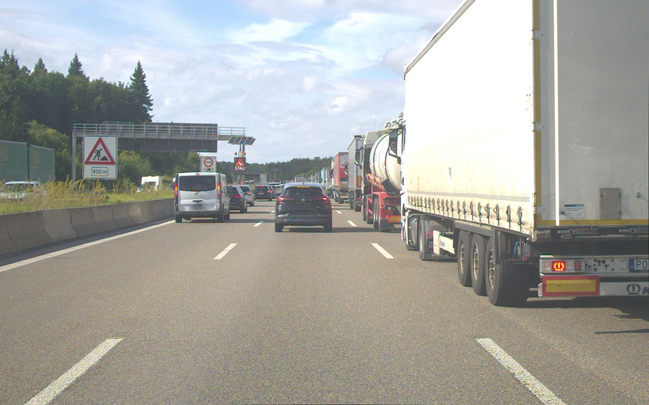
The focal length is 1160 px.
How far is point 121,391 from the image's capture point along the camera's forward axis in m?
8.51

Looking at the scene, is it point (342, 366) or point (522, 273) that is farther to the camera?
point (522, 273)

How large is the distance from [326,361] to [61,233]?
21232 mm

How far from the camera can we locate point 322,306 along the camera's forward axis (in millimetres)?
14313

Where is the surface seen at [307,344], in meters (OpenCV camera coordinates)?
(-0.14, 1.36, 10.85)

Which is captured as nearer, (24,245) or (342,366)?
(342,366)

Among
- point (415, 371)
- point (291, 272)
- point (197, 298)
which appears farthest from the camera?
point (291, 272)

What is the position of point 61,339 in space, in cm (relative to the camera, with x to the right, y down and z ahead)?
(-255, 137, 1133)

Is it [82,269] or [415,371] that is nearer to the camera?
[415,371]

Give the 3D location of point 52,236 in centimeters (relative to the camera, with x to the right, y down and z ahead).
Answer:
(-672, 95, 2887)

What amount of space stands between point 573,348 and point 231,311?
4.52m

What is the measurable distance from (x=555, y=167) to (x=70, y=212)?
898 inches

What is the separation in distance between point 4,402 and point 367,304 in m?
7.07

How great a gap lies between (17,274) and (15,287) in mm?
2257

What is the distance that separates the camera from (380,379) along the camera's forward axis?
353 inches

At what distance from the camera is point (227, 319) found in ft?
42.7

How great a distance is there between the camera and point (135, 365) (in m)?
9.73

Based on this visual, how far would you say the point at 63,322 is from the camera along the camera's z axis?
41.6 ft

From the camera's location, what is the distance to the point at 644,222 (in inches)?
439

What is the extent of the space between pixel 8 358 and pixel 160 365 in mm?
1438

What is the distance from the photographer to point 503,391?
8.55 m

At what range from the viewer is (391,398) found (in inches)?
320

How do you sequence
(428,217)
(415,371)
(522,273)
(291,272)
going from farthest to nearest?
(428,217) → (291,272) → (522,273) → (415,371)
